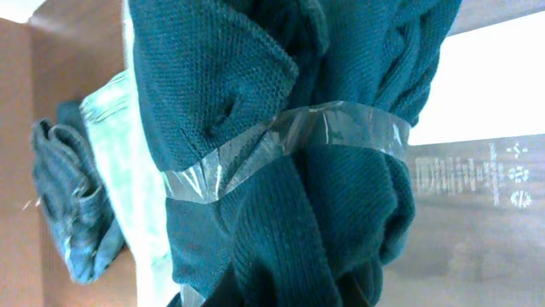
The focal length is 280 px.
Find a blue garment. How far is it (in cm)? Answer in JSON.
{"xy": [83, 227], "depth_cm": 38.1}
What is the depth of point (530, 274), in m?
0.170
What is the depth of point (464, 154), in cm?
18.8
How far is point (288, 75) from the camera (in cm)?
8.0
